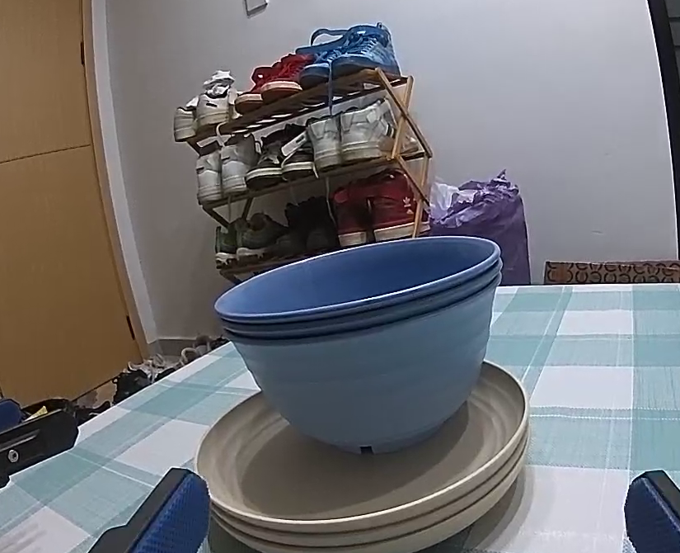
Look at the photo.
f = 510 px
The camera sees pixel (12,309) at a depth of 1.7m.
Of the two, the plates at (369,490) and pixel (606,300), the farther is pixel (606,300).
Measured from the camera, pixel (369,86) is 1.2m away.
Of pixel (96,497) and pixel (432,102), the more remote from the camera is pixel (432,102).
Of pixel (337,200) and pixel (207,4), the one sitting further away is pixel (207,4).
